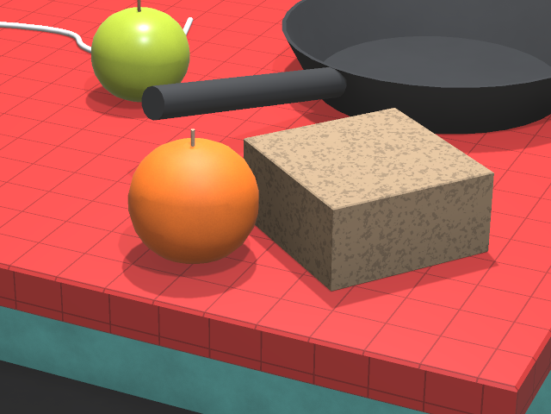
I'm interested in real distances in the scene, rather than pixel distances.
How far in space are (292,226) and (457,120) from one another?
0.217m

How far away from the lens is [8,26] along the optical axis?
1361 mm

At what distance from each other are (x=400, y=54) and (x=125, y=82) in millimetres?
238

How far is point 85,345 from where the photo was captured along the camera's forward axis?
2215 millimetres

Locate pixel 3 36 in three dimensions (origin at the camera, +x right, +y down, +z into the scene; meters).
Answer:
(-0.220, -0.137, 1.346)

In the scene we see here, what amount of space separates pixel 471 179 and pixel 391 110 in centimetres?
10.8

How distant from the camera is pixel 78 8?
141.0cm

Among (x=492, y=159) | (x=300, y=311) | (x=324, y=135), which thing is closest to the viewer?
(x=300, y=311)

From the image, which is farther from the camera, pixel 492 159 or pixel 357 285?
pixel 492 159

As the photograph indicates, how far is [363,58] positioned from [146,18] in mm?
193

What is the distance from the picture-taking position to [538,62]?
129.5 cm

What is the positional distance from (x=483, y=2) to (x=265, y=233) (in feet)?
1.300

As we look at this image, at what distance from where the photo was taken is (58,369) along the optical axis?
225.3 centimetres

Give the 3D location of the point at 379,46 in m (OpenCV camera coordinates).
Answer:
(0.083, -0.128, 1.324)

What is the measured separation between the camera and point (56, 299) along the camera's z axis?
98.8 cm

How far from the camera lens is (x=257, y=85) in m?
1.107

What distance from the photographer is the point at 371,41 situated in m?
1.332

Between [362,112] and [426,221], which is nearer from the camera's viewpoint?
[426,221]

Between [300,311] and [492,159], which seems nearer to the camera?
[300,311]

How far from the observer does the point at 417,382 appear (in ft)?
2.960

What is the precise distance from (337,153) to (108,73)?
0.813ft

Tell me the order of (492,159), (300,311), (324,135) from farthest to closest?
(492,159)
(324,135)
(300,311)

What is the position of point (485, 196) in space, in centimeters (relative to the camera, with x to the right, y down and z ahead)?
(12.6, -0.6, 99.7)
